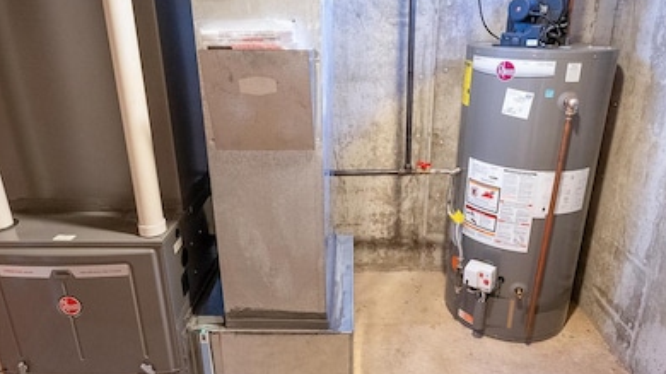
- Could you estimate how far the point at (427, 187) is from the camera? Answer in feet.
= 9.6
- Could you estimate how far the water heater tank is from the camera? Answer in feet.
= 7.5
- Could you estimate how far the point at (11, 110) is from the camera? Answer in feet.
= 5.7
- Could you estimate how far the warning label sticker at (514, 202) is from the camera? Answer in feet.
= 7.6
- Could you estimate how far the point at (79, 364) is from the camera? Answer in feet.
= 5.8
